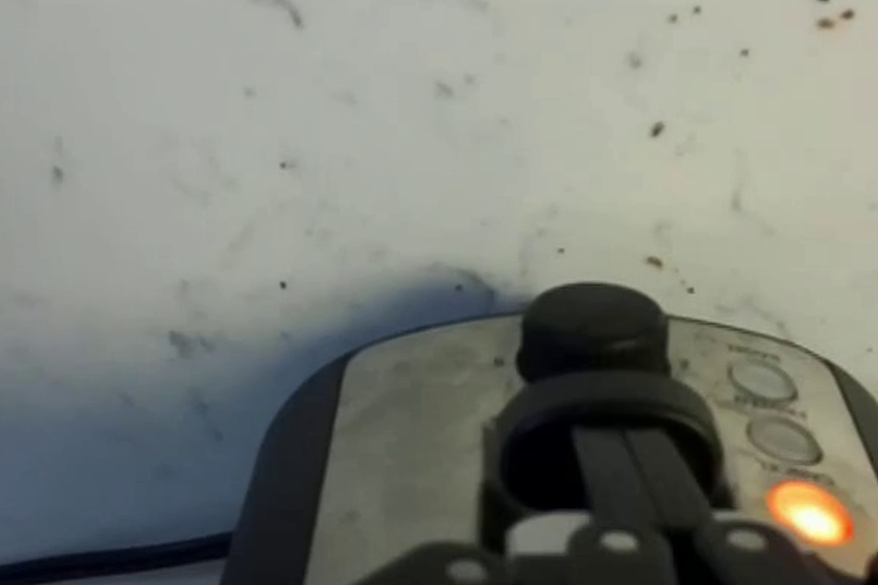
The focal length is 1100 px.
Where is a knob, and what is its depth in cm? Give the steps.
Pixel: (593, 332)
Opposite edges: (521, 334), (666, 327)
Span in the image = √((666 - 521)² + (334 - 327)²) = 145 px
True span ≈ 2.7 cm
Depth = focal length × true span / span in the image = 1100 × 2.7 / 145 = 20.5 cm
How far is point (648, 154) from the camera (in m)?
0.24
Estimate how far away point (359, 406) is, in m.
0.22
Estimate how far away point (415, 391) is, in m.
0.22
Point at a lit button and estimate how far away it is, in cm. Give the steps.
Pixel: (811, 512)
Opposite edges: (774, 486), (849, 540)
Span in the image = √((849 - 774)² + (540 - 486)²) = 92 px
True span ≈ 1.5 cm
Depth = focal length × true span / span in the image = 1100 × 1.5 / 92 = 17.9 cm
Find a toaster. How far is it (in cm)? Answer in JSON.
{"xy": [409, 448], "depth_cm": 20.2}
